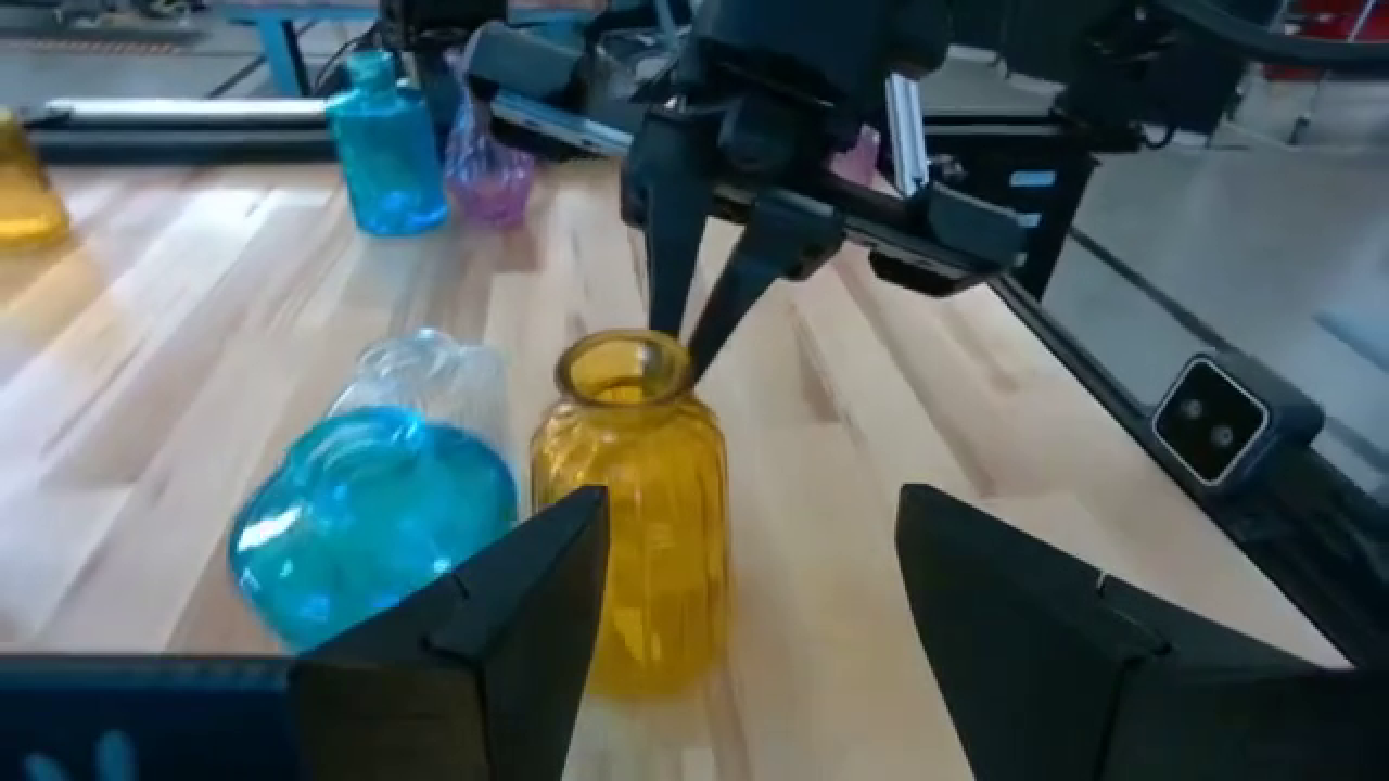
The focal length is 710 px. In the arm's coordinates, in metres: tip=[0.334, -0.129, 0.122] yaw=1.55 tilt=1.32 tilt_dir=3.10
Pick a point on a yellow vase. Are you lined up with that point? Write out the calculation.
Yellow vase: pixel (630, 521)
Going straight down, the gripper lands: below the picture
Gap right in the picture: about -0.025 m
Gap up in the picture: about 0.054 m
Picture right, in the arm's axes = (cos(yaw), sin(yaw)) = (cos(1.55), sin(1.55)) = (0.021, 1.000)
Picture up, in the arm's axes = (-sin(yaw), cos(yaw)) = (-1.000, 0.021)
Move = gap right * picture right + gap up * picture up = -0.025 * (0.021, 1.000) + 0.054 * (-1.000, 0.021) = (-0.055, -0.024) m
Goal = tip + move = (0.334, -0.129) + (-0.055, -0.024) = (0.279, -0.153) m
Length of the move = sqrt((-0.055)^2 + (-0.024)^2) = 0.060 m
Lined up (within 0.02 m)? 0.060 >= 0.02, so no
